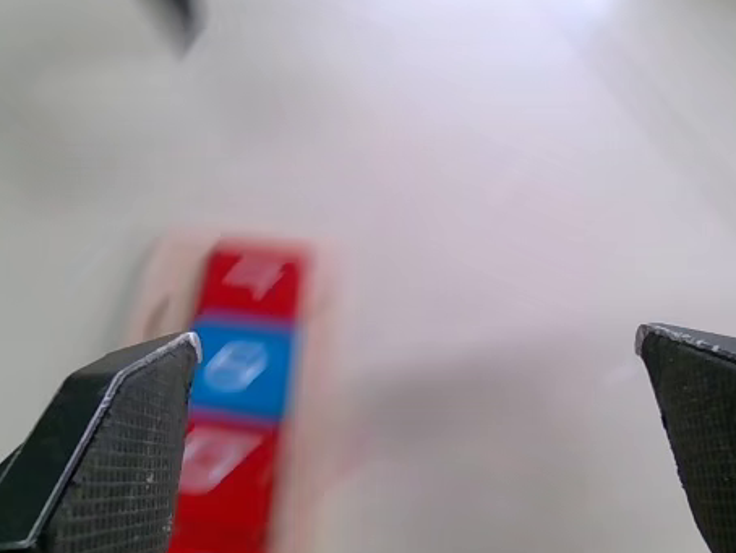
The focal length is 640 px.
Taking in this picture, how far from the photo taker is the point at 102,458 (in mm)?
66

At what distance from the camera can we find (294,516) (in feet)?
0.51

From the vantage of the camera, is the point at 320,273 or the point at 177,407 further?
the point at 320,273

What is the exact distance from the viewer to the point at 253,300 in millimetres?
190

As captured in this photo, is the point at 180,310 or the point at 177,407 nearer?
the point at 177,407

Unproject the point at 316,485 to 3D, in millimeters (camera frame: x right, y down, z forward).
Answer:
(-13, 55, 164)

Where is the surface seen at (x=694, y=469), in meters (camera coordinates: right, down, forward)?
(0.044, 0.026, 0.085)

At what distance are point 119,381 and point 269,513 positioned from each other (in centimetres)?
9.0

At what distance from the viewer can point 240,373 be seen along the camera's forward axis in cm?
17.4

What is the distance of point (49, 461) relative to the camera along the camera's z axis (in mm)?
62

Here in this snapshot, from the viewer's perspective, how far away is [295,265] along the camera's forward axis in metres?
0.20

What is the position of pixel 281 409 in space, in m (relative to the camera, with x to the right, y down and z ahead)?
(-0.023, 0.035, 0.168)

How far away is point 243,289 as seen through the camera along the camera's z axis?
0.629 feet

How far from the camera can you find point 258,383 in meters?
0.17

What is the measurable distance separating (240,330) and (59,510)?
0.13 metres

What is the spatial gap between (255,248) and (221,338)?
3.4cm

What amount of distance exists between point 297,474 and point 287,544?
0.059 feet

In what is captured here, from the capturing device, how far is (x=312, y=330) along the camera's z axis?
0.20m

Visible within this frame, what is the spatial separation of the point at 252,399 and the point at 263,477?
22mm

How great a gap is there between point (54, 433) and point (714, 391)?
7.7 cm

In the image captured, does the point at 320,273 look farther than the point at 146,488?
Yes
